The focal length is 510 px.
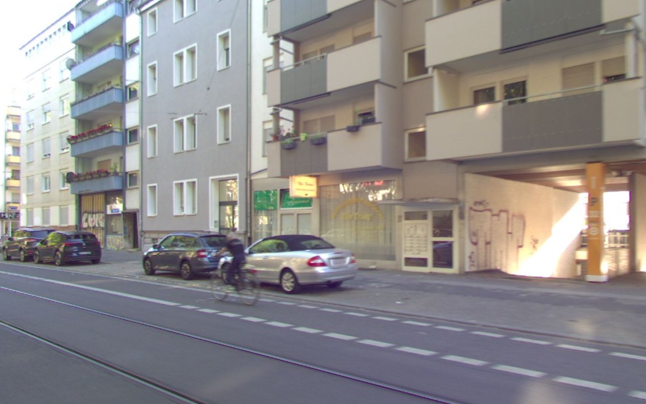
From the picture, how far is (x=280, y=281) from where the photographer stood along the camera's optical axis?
13.0m

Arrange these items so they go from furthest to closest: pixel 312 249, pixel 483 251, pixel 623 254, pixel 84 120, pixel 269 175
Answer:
pixel 84 120, pixel 269 175, pixel 483 251, pixel 623 254, pixel 312 249

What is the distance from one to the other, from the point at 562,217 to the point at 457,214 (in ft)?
24.8

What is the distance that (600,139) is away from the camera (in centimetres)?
1190

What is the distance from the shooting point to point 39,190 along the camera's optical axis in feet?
146

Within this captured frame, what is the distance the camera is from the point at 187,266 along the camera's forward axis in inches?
637

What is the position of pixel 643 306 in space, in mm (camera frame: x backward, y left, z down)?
(-9249, -6085, 1914)

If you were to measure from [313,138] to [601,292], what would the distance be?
1296 cm

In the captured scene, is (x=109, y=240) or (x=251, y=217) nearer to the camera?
(x=251, y=217)

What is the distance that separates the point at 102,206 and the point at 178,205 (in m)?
10.0

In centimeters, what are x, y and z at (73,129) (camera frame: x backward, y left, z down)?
(-3956, 1844, -517)

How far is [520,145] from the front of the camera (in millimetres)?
13309

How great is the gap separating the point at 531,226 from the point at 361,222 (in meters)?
6.74

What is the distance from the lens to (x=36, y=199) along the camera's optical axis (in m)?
45.1

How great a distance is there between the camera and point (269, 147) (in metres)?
23.9

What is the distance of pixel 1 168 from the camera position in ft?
208

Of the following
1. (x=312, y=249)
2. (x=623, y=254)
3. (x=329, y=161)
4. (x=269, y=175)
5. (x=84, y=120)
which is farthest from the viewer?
(x=84, y=120)

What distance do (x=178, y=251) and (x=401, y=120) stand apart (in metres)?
8.64

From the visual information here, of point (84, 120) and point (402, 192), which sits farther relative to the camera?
point (84, 120)

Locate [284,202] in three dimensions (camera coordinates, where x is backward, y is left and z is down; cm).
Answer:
(-2246, 165, 5)

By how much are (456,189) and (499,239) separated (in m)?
2.87

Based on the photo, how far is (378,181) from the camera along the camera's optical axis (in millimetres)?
18759

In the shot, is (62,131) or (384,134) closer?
(384,134)
